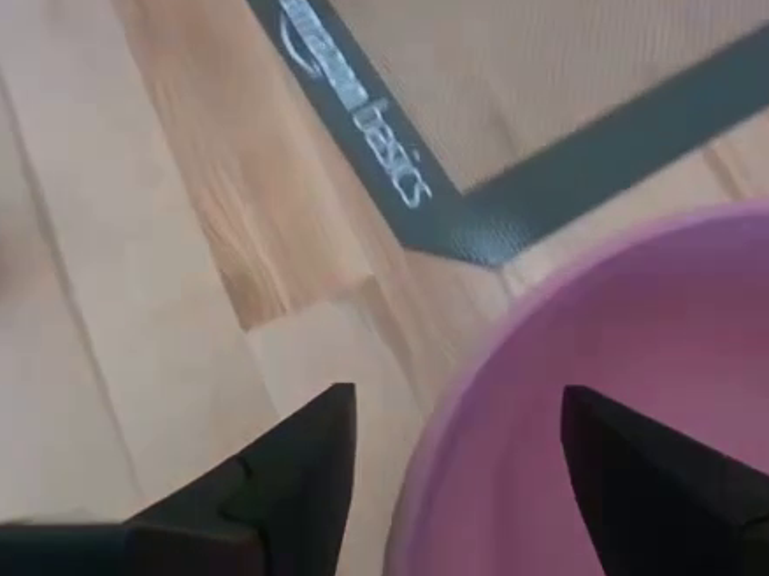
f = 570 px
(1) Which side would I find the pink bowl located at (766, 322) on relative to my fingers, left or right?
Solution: Right
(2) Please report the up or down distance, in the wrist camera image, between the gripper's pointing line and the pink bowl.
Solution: 0.3cm up
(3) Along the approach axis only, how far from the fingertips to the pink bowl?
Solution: 3.8cm
